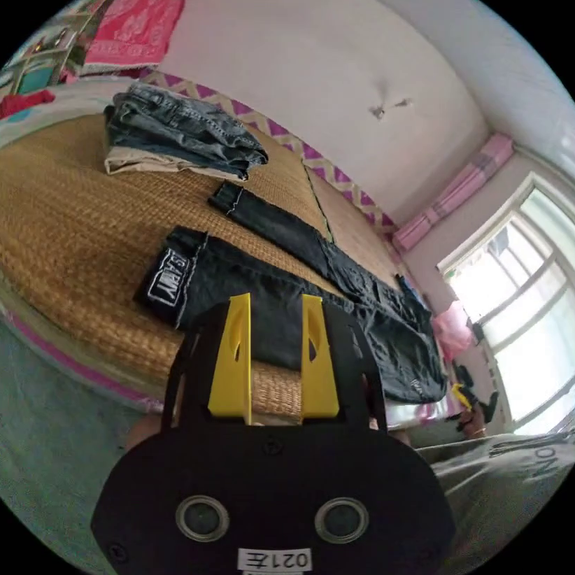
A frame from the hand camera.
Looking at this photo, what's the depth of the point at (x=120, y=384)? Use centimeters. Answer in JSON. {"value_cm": 19.6}
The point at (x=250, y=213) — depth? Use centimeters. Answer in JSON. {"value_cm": 61.6}
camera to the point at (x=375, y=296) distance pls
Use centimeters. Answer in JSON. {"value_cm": 99.3}
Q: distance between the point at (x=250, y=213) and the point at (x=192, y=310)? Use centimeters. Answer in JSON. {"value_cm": 43.0}
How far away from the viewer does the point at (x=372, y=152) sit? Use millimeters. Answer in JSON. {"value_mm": 2502}
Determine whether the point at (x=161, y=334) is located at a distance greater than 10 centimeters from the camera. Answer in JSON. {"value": true}
